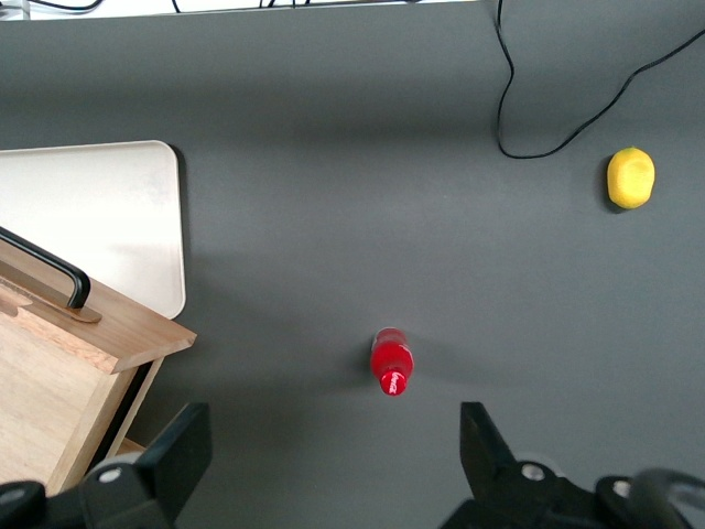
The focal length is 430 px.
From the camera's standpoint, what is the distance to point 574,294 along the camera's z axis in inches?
24.14

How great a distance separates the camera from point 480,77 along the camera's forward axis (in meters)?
0.609

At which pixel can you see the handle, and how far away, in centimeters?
(78, 281), 37.1 centimeters

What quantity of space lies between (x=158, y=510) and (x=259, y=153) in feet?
1.953

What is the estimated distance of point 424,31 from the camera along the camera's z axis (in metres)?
0.611

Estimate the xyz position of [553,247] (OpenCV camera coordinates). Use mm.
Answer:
(283, -25, 612)

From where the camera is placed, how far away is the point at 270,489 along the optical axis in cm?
64.1

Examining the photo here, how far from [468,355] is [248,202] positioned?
396 millimetres

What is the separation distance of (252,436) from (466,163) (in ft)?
1.694

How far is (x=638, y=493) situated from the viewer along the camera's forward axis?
0.088 metres

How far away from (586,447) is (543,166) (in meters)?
0.417

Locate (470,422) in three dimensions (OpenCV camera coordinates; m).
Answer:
(0.033, 0.046, 0.124)

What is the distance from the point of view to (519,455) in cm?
62.4

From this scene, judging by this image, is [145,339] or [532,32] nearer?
[145,339]

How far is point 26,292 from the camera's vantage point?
1.187ft

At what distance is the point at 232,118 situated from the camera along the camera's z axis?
62.6 cm

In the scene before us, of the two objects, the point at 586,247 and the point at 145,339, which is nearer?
the point at 145,339
